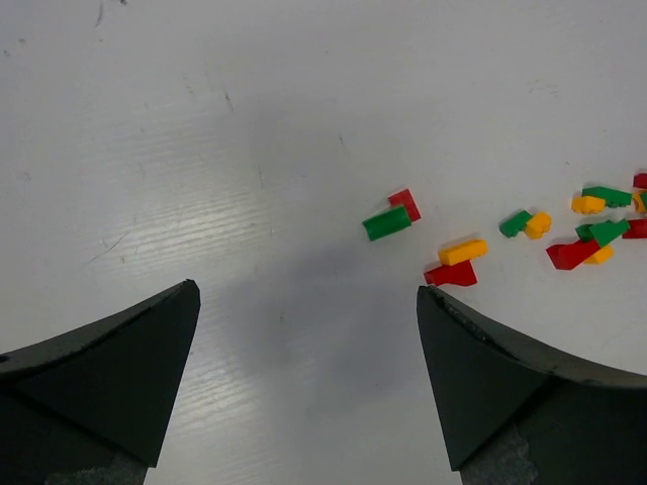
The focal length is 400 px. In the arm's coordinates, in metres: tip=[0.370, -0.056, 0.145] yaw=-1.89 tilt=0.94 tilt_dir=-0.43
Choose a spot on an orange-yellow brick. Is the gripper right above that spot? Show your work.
Orange-yellow brick: pixel (587, 204)
Spot straight below the gripper: (287, 278)
Gap right in the picture ≈ 0.234 m
Gap up in the picture ≈ 0.059 m
Picture right, in the arm's axes = (cos(yaw), sin(yaw)) = (cos(-1.89), sin(-1.89)) = (-0.314, -0.949)
Picture up, in the arm's axes = (-sin(yaw), cos(yaw)) = (0.949, -0.314)
Move = gap right × picture right + gap up × picture up = 0.234 × (-0.314, -0.949) + 0.059 × (0.949, -0.314) = (-0.017, -0.241) m
Goal = tip + move = (0.370, -0.056) + (-0.017, -0.241) = (0.353, -0.297) m
Length of the move = √((-0.017)² + (-0.241)²) = 0.242 m
Lined up (within 0.02 m)? 0.242 ≥ 0.02, so no
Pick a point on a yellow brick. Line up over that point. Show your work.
Yellow brick: pixel (475, 248)
Spot straight below the gripper: (287, 278)
Gap right in the picture ≈ 0.139 m
Gap up in the picture ≈ 0.024 m
Picture right, in the arm's axes = (cos(yaw), sin(yaw)) = (cos(-1.89), sin(-1.89)) = (-0.314, -0.949)
Picture up, in the arm's axes = (-sin(yaw), cos(yaw)) = (0.949, -0.314)
Move = gap right × picture right + gap up × picture up = 0.139 × (-0.314, -0.949) + 0.024 × (0.949, -0.314) = (-0.021, -0.139) m
Goal = tip + move = (0.370, -0.056) + (-0.021, -0.139) = (0.349, -0.195) m
Length of the move = √((-0.021)² + (-0.139)²) = 0.141 m
Lined up before moving (within 0.02 m)? 0.141 ≥ 0.02, so no
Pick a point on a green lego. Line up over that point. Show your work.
Green lego: pixel (513, 226)
Spot straight below the gripper: (287, 278)
Gap right in the picture ≈ 0.173 m
Gap up in the picture ≈ 0.041 m
Picture right, in the arm's axes = (cos(yaw), sin(yaw)) = (cos(-1.89), sin(-1.89)) = (-0.314, -0.949)
Picture up, in the arm's axes = (-sin(yaw), cos(yaw)) = (0.949, -0.314)
Move = gap right × picture right + gap up × picture up = 0.173 × (-0.314, -0.949) + 0.041 × (0.949, -0.314) = (-0.015, -0.177) m
Goal = tip + move = (0.370, -0.056) + (-0.015, -0.177) = (0.355, -0.233) m
Length of the move = √((-0.015)² + (-0.177)²) = 0.178 m
Lined up before moving (within 0.02 m)? 0.178 ≥ 0.02, so no
